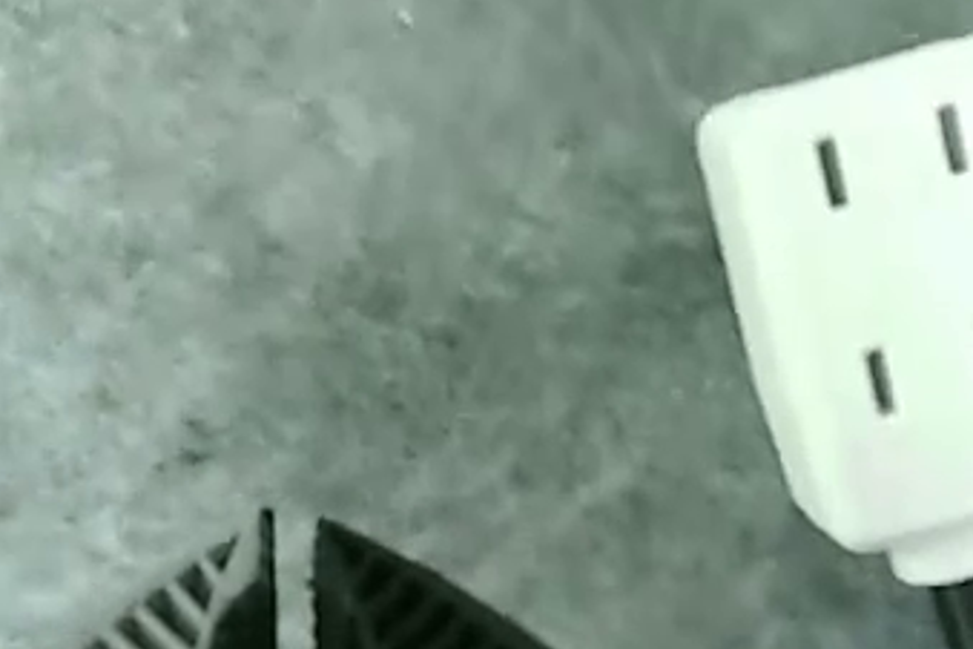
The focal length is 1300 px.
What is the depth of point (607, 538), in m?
0.140
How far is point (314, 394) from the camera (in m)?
0.143
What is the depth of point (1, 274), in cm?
14.7
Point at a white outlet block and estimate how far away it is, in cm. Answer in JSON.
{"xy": [899, 285], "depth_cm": 11.9}
